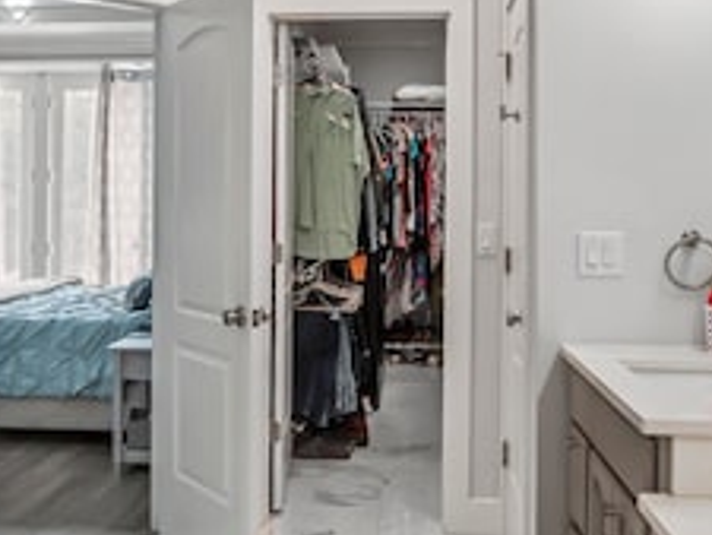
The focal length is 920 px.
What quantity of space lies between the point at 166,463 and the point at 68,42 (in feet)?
13.7

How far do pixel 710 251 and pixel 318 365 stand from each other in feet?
7.49

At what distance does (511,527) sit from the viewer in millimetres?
3238

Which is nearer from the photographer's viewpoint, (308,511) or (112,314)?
(308,511)

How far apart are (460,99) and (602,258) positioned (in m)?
1.04

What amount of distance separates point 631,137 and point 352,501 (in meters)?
2.04

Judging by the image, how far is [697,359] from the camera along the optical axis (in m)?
2.38

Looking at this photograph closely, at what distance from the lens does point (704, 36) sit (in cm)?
250

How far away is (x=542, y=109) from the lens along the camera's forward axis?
2532mm

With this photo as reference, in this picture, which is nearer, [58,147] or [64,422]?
[64,422]

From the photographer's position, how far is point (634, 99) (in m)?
2.52

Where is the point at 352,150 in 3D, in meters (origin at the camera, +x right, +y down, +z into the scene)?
(-0.02, -0.55, 4.19)

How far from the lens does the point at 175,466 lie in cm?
327

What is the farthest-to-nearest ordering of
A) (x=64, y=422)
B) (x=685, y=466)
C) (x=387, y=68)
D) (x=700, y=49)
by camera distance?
(x=387, y=68)
(x=64, y=422)
(x=700, y=49)
(x=685, y=466)

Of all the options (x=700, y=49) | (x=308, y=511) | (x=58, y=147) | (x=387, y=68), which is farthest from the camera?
(x=58, y=147)

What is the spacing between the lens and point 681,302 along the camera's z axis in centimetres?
256

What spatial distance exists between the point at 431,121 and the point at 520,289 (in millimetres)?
2568

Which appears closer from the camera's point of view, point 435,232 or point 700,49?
point 700,49

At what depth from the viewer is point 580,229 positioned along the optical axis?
256cm

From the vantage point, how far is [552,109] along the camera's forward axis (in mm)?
2525

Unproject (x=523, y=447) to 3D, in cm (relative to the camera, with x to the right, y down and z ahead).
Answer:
(51, 54, 285)

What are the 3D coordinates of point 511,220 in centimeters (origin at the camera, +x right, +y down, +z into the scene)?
(54, -17, 322)

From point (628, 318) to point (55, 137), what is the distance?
525cm
